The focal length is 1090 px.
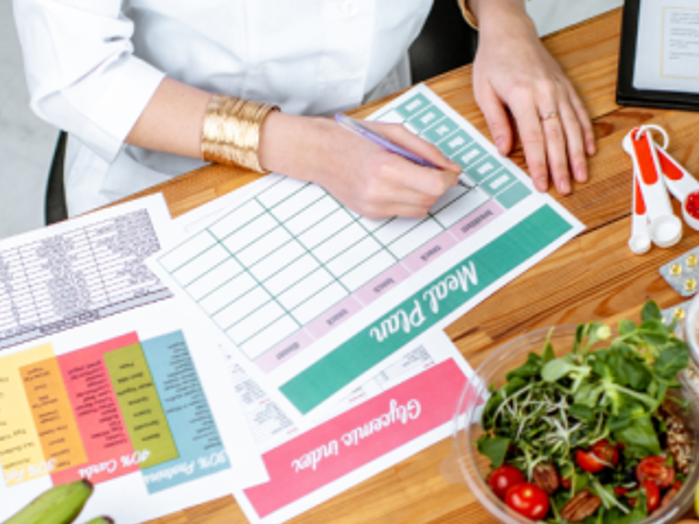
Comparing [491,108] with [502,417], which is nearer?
[502,417]

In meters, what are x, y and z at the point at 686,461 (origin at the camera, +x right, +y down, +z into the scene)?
(0.32, 0.19, 1.03)

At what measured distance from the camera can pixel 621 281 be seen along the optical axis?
123 cm

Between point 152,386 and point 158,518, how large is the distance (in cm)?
15

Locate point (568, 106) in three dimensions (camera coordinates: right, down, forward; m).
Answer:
(0.27, -0.19, 1.35)

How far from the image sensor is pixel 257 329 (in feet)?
3.98

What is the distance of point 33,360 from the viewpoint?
1211 millimetres

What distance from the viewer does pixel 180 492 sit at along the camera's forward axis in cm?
111

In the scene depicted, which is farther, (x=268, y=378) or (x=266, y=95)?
(x=266, y=95)

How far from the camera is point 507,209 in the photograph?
1.30 metres

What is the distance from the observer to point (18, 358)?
47.8 inches

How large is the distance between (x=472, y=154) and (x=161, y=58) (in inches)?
18.2

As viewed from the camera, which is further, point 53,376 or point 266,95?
point 266,95

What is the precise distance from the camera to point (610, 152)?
53.1 inches

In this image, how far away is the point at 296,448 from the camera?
44.5 inches

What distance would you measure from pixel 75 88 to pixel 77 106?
0.9 inches

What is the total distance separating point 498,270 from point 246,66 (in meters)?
0.48

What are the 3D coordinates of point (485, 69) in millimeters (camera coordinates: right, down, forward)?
(172, -242, 1402)

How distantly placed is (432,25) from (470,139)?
46 centimetres

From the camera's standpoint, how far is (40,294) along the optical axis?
49.7 inches

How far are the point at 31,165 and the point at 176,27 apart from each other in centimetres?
138
